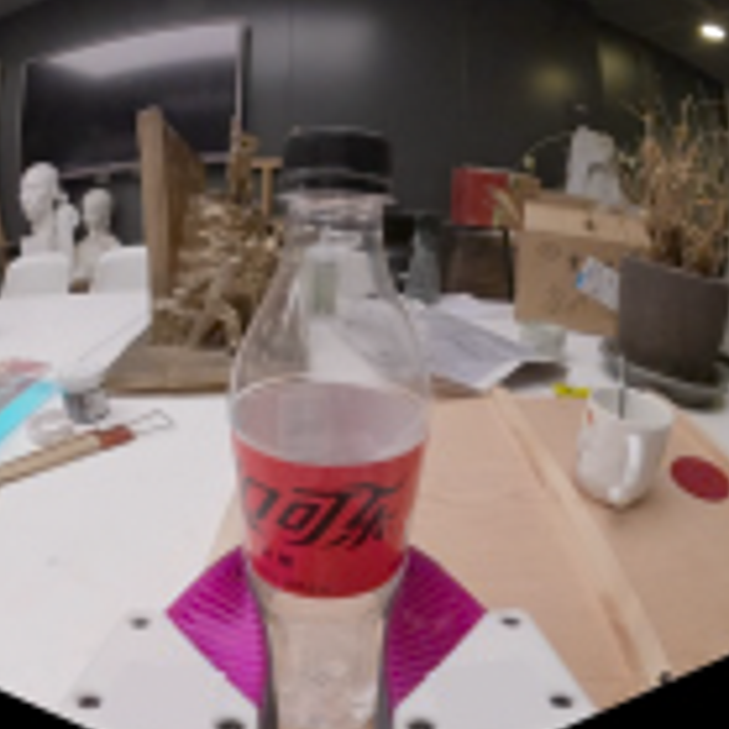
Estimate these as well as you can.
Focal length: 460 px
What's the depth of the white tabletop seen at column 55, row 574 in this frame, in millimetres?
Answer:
246 millimetres, roughly.
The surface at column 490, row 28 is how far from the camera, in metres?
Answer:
Looks like 2.159 metres.
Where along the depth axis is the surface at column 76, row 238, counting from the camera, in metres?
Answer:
Roughly 2.211 metres.
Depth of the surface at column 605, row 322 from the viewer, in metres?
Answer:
Around 0.920 metres.
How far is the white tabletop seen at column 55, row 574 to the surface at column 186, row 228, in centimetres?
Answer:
roughly 57.7 centimetres
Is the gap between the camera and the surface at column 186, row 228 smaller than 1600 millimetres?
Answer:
yep
